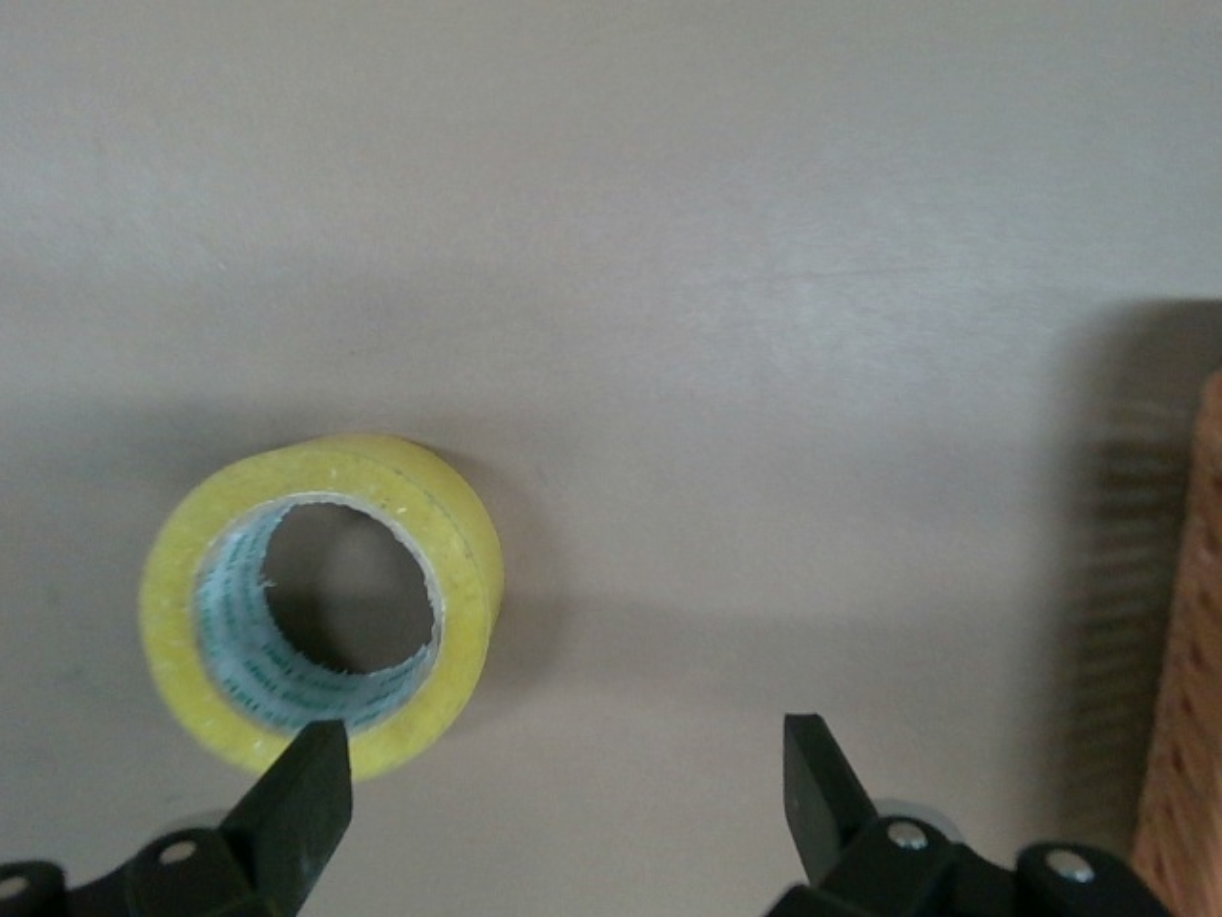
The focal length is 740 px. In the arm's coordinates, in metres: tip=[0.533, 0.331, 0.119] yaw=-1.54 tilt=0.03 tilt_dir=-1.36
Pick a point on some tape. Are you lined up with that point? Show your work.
Tape: at (235, 682)
Where the gripper would land: (575, 588)
Error right in the image ≈ -0.111 m
Error up in the image ≈ -0.020 m
Image right, in the arm's axes = (cos(yaw), sin(yaw)) = (cos(-1.54), sin(-1.54)) = (0.031, -1.000)
Image up, in the arm's axes = (-sin(yaw), cos(yaw)) = (1.000, 0.031)
Move = error right * image right + error up * image up = -0.111 * (0.031, -1.000) + (-0.020) * (1.000, 0.031) = (-0.023, 0.110) m
Goal = tip + move = (0.533, 0.331) + (-0.023, 0.110) = (0.510, 0.441) m
Length of the move = sqrt((-0.023)^2 + 0.110^2) = 0.112 m
Lined up (within 0.02 m)? 0.112 >= 0.02, so no
